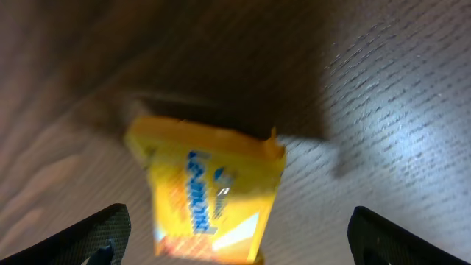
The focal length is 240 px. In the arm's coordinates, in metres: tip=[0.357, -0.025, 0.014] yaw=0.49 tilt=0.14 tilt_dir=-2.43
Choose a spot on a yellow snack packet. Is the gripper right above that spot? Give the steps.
Yellow snack packet: at (215, 168)
Spot straight below the gripper: (235, 217)
Error right in the image ≈ -0.007 m
Error up in the image ≈ 0.022 m
Image right, in the arm's axes = (cos(yaw), sin(yaw)) = (cos(0.49), sin(0.49)) = (0.882, 0.471)
Image up, in the arm's axes = (-sin(yaw), cos(yaw)) = (-0.471, 0.882)
Move = error right × image right + error up × image up = -0.007 × (0.882, 0.471) + 0.022 × (-0.471, 0.882) = (-0.017, 0.016) m
Target = tip + move = (0.357, -0.025) + (-0.017, 0.016) = (0.340, -0.009) m
Distance to move = √((-0.017)² + 0.016²) = 0.023 m
Lined up (within 0.02 m)? 0.023 ≥ 0.02, so no
